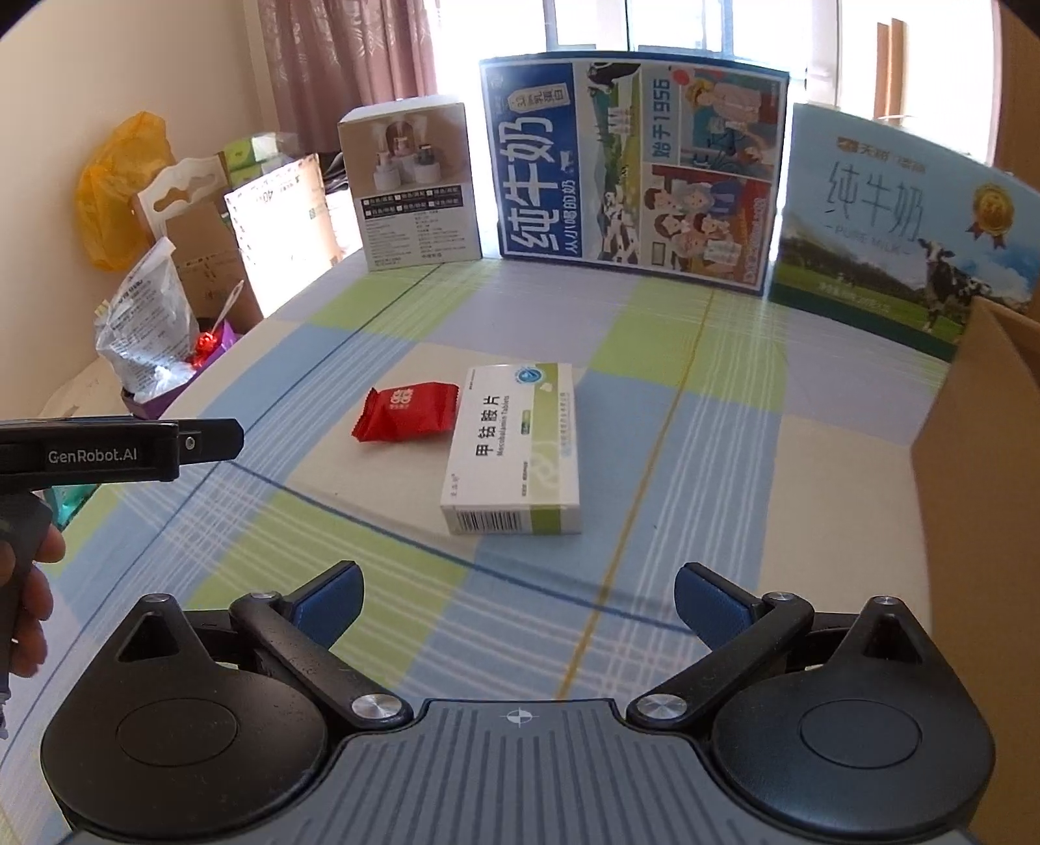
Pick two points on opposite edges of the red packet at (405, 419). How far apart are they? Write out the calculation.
Real size ≈ 3.5 cm
Opposite edges: (402, 386), (408, 439)
Apparent size = √((408 − 402)² + (439 − 386)²) = 53 px
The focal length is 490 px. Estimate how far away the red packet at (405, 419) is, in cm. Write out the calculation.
Distance = focal length × real size ÷ apparent size = 490 × 3.5 ÷ 53 = 32.4 cm
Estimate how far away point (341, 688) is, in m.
0.061
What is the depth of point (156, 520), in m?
0.281
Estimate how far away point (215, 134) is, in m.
1.276
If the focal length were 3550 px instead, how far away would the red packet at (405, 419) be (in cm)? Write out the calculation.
Distance = focal length × real size ÷ apparent size = 3550 × 3.5 ÷ 53 = 234.4 cm
